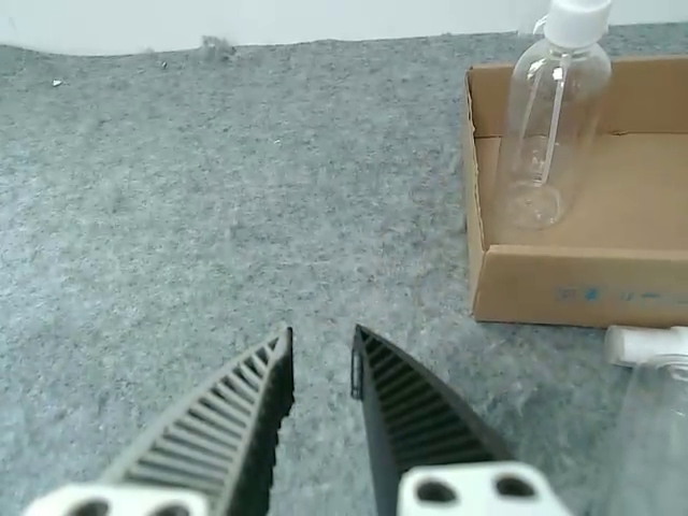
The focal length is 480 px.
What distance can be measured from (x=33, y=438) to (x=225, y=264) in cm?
12.8

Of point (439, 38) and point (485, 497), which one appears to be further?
point (439, 38)

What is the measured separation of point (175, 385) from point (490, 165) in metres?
0.230

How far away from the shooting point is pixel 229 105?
40.5cm

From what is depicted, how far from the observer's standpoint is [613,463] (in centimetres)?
19.6

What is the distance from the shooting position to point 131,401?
0.789 ft

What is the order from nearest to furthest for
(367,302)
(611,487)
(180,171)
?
(611,487)
(367,302)
(180,171)

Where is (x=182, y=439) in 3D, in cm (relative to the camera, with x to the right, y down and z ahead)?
(-2.7, 3.0, 8.2)

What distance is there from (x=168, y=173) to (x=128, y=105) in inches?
4.56

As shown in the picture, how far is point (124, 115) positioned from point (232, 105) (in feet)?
0.314

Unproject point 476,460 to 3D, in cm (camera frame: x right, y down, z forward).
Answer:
(2.3, 3.4, 8.3)

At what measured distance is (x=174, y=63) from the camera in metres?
0.462

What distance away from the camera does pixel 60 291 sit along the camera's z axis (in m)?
0.293

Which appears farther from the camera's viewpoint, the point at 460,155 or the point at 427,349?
the point at 460,155

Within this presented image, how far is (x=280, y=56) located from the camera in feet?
1.467

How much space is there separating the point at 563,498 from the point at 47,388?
0.813ft

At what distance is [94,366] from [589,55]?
278 millimetres

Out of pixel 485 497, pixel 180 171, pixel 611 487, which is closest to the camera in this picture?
pixel 485 497

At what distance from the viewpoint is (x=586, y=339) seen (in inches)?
9.08

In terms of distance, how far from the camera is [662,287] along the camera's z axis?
0.652ft

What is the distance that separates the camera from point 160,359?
0.254 m

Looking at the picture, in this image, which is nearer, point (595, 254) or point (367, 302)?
point (595, 254)

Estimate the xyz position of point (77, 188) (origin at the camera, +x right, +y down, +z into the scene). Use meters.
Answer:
(-0.195, -0.054, 0.359)
